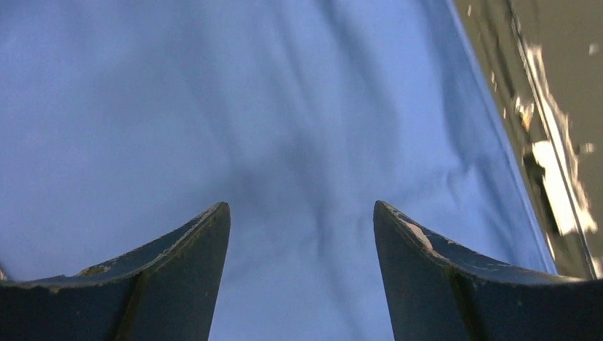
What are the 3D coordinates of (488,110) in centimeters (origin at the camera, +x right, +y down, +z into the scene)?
(12.3, -4.0, 20.3)

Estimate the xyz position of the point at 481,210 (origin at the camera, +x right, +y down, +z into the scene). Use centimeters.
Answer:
(12.7, 2.8, 21.9)

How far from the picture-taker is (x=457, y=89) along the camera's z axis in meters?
0.202

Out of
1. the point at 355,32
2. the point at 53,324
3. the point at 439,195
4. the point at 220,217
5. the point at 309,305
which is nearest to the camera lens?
the point at 53,324

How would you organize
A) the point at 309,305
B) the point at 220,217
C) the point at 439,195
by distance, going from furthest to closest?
the point at 309,305 → the point at 439,195 → the point at 220,217

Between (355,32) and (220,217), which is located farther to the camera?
(355,32)

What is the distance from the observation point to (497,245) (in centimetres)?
22.5

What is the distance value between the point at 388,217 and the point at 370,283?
14.0cm

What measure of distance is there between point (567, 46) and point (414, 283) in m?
0.199

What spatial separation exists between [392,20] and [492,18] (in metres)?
0.062

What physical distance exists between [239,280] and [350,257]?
9.0 centimetres

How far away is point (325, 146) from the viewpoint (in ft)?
0.718

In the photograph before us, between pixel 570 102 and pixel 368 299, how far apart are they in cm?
19.5

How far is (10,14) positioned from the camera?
0.216m

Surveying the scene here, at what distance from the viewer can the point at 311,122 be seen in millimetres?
216

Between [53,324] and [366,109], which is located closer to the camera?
[53,324]

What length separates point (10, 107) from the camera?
23.3 centimetres

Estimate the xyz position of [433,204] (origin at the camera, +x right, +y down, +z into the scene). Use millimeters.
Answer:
(94, 24, 222)

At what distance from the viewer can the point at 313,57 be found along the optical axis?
205 millimetres

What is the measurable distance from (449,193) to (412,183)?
0.027 metres

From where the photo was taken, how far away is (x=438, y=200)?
221 mm

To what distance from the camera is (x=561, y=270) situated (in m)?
0.228

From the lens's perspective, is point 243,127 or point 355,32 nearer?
point 355,32
